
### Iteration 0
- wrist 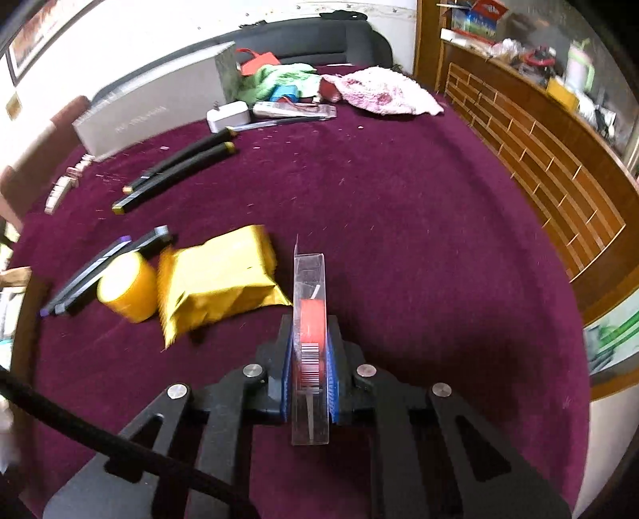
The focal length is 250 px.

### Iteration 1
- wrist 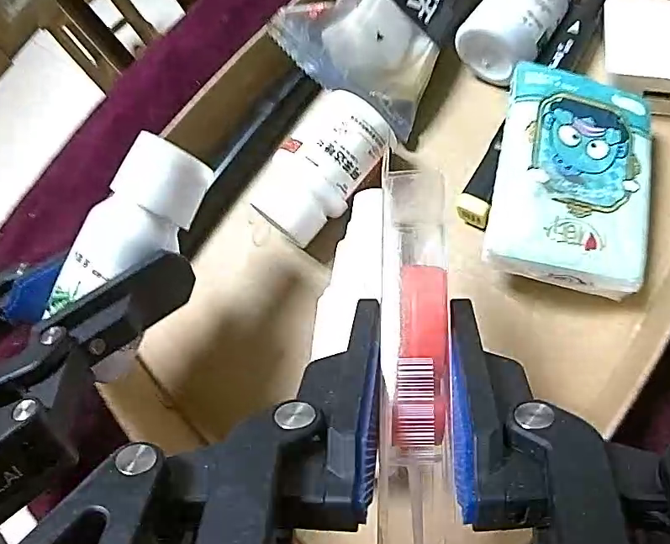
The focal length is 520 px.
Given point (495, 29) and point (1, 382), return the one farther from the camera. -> point (495, 29)
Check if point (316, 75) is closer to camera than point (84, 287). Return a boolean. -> False
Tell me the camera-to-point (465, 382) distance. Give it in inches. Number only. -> 3.4
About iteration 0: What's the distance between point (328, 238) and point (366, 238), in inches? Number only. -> 1.0
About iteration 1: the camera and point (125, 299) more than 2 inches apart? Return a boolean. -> True
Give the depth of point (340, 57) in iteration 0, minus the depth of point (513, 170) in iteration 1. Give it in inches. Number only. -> 30.8
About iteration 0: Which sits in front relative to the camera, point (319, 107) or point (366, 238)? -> point (366, 238)
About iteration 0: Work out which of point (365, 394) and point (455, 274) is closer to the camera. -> point (365, 394)
